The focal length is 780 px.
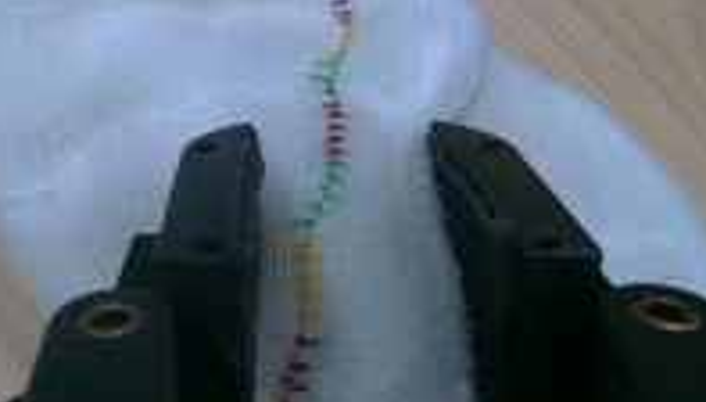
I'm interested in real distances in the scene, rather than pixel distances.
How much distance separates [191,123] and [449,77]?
0.04 meters

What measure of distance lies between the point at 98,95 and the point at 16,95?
0.041 ft

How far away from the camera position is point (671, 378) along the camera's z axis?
64 mm

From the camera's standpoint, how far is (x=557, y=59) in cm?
18.1

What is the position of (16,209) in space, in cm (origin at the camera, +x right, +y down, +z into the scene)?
(-4.8, 0.1, 10.8)

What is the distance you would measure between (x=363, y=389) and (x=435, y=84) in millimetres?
50

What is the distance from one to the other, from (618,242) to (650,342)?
0.07 m

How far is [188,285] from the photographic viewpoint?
0.07 meters

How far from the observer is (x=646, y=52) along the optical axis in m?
0.19

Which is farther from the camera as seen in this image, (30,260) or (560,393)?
(30,260)

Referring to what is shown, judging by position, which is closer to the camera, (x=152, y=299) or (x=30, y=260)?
(x=152, y=299)

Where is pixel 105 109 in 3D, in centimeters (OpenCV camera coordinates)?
(-3.7, -1.4, 11.3)

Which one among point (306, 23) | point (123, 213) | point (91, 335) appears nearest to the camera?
point (91, 335)

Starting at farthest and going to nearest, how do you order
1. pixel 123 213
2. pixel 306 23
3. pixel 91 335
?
1. pixel 306 23
2. pixel 123 213
3. pixel 91 335

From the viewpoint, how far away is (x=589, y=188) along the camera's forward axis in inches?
5.42

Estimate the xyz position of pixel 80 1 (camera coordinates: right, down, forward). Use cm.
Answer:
(-4.4, -3.2, 12.1)

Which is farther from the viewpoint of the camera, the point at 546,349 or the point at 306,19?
the point at 306,19

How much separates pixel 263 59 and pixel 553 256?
63mm

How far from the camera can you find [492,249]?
80 millimetres

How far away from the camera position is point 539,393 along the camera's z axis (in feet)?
0.26

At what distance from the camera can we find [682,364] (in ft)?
0.22

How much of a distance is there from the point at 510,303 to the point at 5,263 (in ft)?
0.34

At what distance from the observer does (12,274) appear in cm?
14.1
